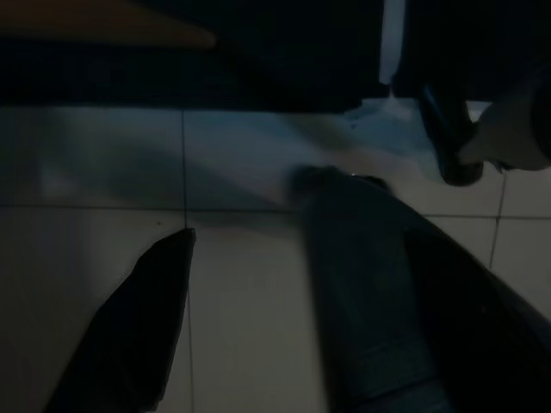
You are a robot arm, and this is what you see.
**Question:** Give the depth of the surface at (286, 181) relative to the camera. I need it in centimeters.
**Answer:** 56.6

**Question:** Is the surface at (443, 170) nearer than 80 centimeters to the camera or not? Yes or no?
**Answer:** Yes

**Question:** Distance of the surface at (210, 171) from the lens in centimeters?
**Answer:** 56.8

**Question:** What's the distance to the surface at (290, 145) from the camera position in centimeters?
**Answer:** 55.9

